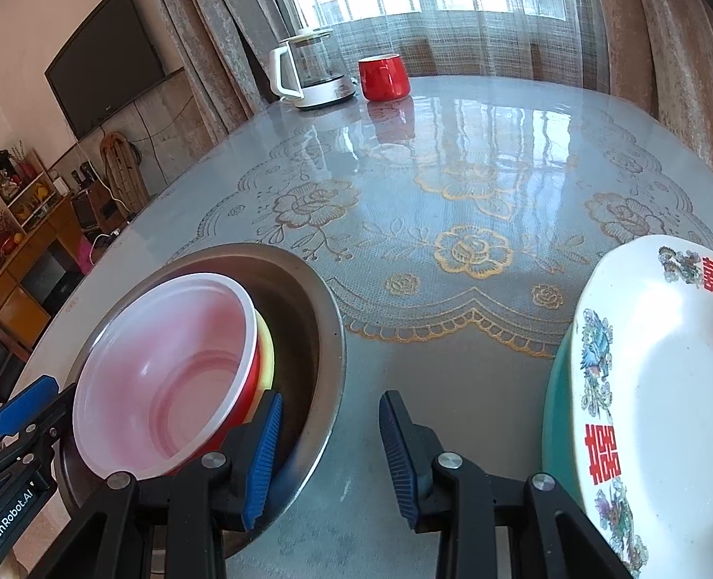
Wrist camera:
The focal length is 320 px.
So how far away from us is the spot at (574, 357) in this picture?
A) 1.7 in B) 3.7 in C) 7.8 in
B

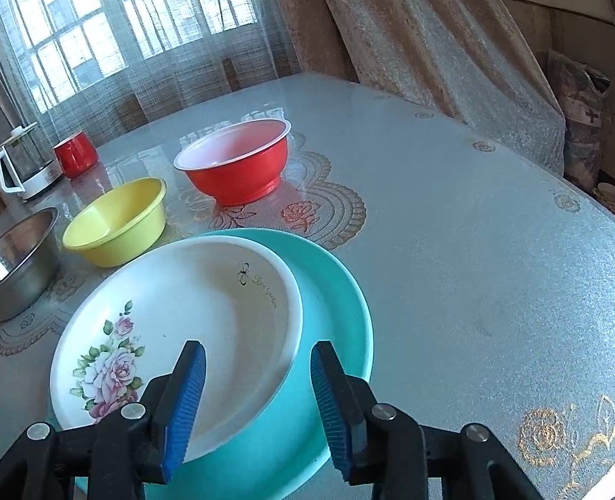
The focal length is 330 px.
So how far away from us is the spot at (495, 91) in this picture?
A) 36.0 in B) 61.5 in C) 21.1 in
A

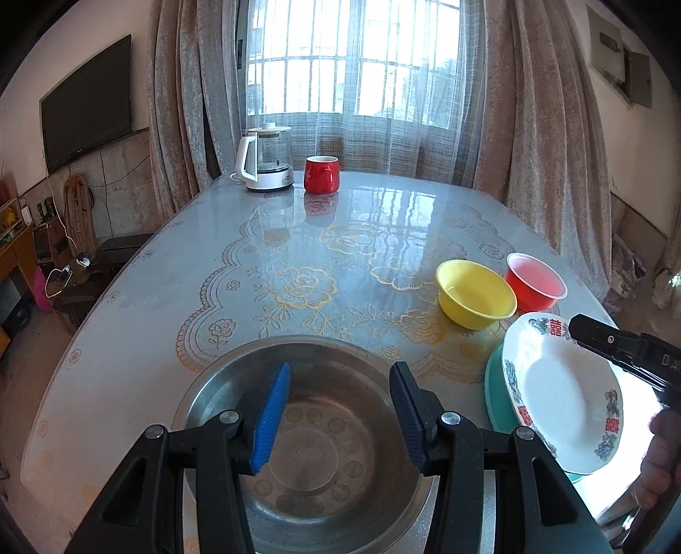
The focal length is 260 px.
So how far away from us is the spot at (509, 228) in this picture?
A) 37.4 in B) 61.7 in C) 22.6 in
C

